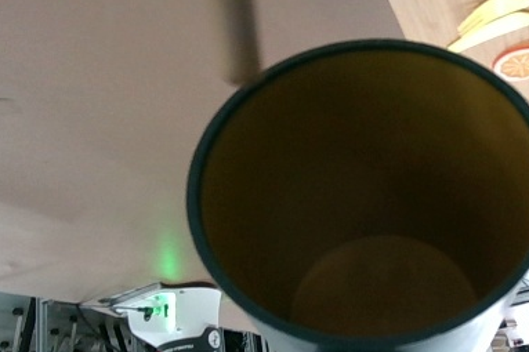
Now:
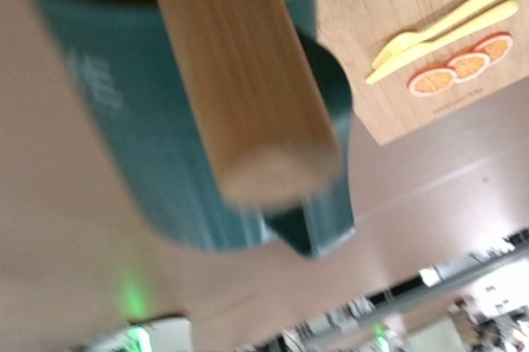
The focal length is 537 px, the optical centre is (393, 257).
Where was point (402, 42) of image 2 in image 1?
[497, 6]
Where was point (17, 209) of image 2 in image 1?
[50, 136]
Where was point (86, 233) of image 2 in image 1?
[122, 178]
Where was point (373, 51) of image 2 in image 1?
[462, 13]
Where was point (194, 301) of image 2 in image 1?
hidden
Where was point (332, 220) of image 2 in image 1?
moved
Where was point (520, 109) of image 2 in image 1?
out of view
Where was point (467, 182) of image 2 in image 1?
out of view
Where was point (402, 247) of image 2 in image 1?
hidden
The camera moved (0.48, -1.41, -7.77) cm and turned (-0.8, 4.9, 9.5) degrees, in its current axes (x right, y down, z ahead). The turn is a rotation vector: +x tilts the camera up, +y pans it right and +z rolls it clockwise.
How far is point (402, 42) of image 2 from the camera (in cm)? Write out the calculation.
Match in image 1: (497, 6)
Lens distortion: small
With the camera's turn undone = (497, 6) rotated by (0.8, -4.9, -9.5) degrees = (408, -11)
Disparity in y = -11 − 42 = -53 px
Pixels from centre = -11 − 257 = -268 px
Depth = (focal length × move down − pixels from centre × move ahead) / disparity = (537 × (-1.41) − (-268) × (-7.77)) / (-53) = (-757.17 − 2082.36) / (-53) = -2839.53 / (-53) = 53.6 cm
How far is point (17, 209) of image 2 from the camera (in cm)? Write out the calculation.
Match in image 1: (50, 136)
Lens distortion: too large to triangulate
Estimated depth ≈ 58.5 cm
